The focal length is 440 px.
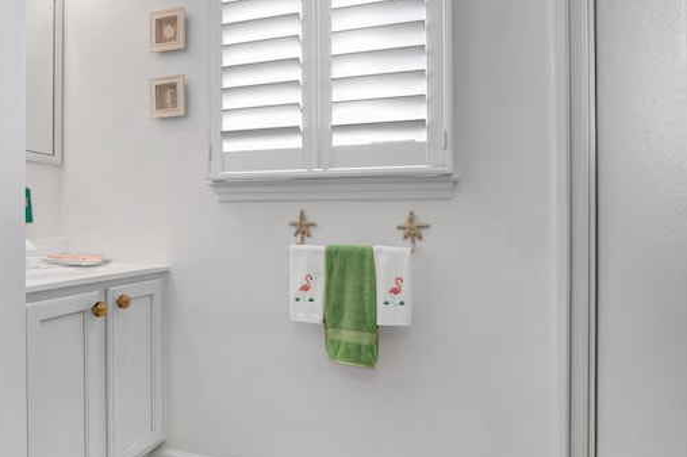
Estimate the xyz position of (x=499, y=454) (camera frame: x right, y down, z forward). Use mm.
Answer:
(494, 721, 1426)

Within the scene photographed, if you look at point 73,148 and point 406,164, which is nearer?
point 406,164

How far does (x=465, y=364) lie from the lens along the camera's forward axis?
145 centimetres

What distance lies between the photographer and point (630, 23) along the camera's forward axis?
0.84m

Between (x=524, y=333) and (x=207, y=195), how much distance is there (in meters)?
1.21

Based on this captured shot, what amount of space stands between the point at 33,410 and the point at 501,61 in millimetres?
1685

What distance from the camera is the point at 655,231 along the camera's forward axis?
28.5 inches

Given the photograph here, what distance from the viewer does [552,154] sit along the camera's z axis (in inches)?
54.1

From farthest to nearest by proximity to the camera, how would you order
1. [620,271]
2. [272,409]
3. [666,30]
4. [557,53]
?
[272,409] > [557,53] > [620,271] > [666,30]

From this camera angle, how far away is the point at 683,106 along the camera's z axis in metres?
0.64

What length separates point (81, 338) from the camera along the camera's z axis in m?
1.30

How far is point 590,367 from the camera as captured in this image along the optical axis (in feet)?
3.59

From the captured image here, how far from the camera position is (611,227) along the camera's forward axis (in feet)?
3.09

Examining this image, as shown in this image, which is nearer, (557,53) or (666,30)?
(666,30)

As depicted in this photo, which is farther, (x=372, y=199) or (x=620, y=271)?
(x=372, y=199)

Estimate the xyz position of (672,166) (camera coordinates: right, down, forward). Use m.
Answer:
(0.48, -0.09, 0.67)

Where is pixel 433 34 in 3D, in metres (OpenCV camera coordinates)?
(0.28, -0.60, 1.39)

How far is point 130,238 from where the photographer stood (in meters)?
1.76

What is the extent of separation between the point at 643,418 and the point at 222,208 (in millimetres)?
1377

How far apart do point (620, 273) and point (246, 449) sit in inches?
55.0

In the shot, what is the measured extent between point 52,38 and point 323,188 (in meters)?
1.34

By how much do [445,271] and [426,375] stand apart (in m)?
0.36

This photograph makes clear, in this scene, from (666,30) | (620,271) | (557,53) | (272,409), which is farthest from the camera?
(272,409)
